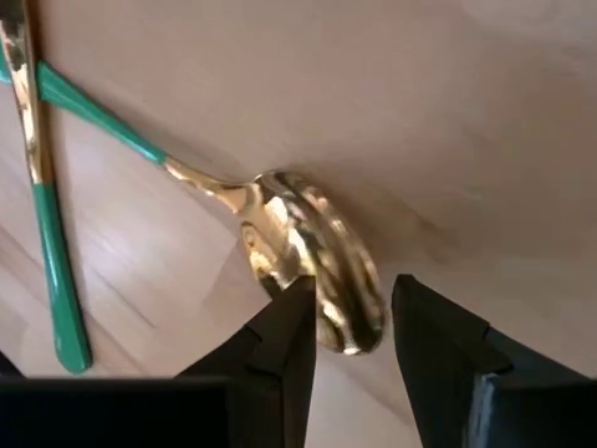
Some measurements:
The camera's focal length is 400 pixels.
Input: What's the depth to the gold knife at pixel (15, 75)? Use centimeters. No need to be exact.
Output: 17
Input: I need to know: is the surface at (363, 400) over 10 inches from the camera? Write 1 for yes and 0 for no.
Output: 0
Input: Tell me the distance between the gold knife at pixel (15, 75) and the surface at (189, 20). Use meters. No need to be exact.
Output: 0.09
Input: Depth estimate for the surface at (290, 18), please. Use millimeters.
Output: 116
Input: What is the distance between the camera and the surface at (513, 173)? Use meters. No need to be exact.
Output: 0.10
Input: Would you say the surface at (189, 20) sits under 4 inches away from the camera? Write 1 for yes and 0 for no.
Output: 0
